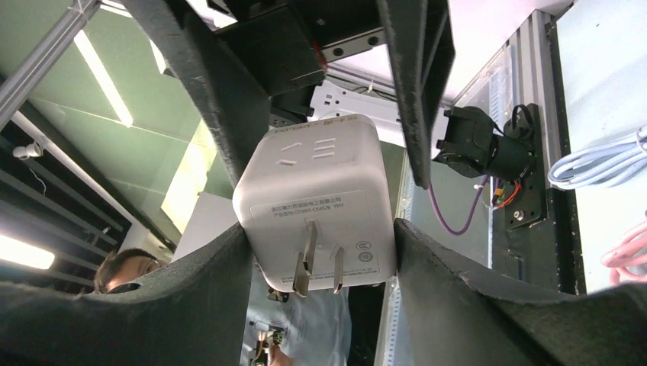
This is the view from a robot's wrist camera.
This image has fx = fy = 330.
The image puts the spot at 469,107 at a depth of 47.6 cm.
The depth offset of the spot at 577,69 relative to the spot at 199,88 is 31.1 cm.
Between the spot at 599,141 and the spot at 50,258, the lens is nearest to the spot at 599,141.
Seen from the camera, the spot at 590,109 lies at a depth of 41.3 cm.
